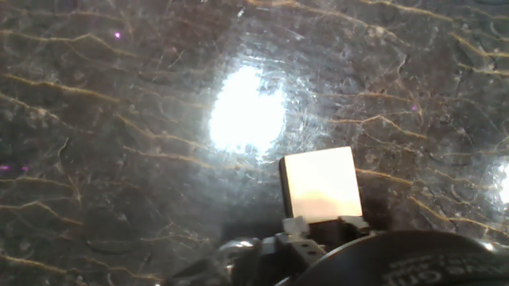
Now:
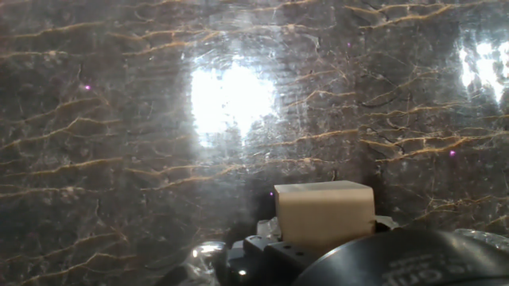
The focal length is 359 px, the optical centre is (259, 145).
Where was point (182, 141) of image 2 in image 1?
[197, 110]
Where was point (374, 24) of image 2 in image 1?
[478, 67]
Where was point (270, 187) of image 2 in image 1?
[276, 207]
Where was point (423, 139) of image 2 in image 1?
[485, 227]
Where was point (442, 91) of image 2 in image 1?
out of view
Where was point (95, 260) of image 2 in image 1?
[32, 209]
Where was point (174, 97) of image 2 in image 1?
[210, 55]
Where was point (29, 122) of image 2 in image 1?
[31, 16]
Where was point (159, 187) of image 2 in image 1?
[146, 153]
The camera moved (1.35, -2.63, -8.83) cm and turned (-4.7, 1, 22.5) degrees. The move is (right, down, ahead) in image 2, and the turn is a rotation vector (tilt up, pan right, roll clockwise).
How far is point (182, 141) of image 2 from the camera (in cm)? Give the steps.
Match in image 1: (197, 110)
Lens distortion: small
With the camera's turn undone = (197, 110) rotated by (4.7, -1, -22.5) degrees = (176, 109)
Shift in y = 109 - 141 = -32 px
Pixels from centre = 109 - 145 = -36 px
Depth = (focal length * move down - pixels from centre * move ahead) / shift = (359 * (-2.63) - (-36) * (-8.83)) / (-32) = (-944.17 - 317.88) / (-32) = -1262.05 / (-32) = 39.4 cm
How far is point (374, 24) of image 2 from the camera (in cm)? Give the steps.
Match in image 1: (478, 67)
Lens distortion: small
With the camera's turn undone = (478, 67) rotated by (4.7, -1, -22.5) degrees = (423, -42)
Shift in y = -42 - 24 = -66 px
Pixels from centre = -42 - 145 = -187 px
Depth = (focal length * move down - pixels from centre * move ahead) / shift = (359 * (-2.63) - (-187) * (-8.83)) / (-66) = (-944.17 - 1651.21) / (-66) = -2595.38 / (-66) = 39.3 cm
